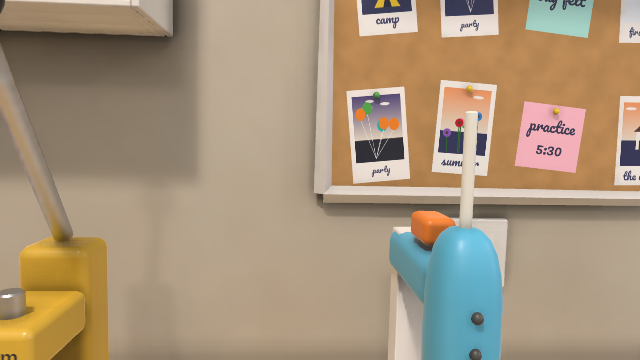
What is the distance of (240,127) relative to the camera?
0.534m

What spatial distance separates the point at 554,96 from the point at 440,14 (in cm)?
16.4

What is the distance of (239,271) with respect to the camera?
54.9cm

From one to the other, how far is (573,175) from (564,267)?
4.54 inches

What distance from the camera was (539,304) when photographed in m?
0.578

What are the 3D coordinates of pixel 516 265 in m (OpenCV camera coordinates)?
(0.240, 0.104, 0.572)

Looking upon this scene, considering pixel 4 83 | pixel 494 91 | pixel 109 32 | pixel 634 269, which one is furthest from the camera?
pixel 634 269

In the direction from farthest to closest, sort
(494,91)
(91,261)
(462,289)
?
(494,91), (91,261), (462,289)

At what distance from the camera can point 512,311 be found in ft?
1.892

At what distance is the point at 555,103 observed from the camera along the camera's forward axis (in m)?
0.544

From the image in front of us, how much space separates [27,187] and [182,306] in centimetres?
21.9

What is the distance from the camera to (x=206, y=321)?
552 millimetres

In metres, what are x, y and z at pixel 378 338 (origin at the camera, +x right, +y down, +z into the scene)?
(0.071, 0.192, 0.568)

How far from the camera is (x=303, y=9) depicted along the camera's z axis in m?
0.526

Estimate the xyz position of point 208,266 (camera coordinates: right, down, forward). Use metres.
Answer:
(-0.130, 0.101, 0.546)

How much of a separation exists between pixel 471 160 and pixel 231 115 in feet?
1.098

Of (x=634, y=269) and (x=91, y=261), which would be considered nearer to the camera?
(x=91, y=261)

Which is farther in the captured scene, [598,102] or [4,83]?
[598,102]

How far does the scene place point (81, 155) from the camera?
20.65 inches

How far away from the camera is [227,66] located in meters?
0.526

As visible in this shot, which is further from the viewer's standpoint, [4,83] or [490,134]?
[490,134]

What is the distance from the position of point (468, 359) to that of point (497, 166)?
13.43 inches

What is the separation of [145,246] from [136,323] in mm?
92
